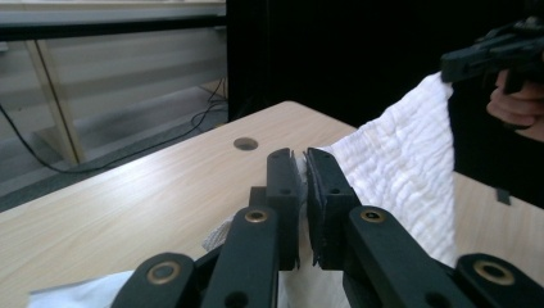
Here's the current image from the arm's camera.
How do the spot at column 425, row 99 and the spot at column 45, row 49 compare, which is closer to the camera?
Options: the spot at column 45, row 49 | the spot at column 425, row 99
the spot at column 425, row 99
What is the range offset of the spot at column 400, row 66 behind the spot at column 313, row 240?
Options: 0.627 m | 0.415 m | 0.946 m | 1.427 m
0.946 m
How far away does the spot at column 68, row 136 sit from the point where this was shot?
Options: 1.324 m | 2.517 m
1.324 m
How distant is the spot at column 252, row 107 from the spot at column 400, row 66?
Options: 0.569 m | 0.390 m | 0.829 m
0.829 m
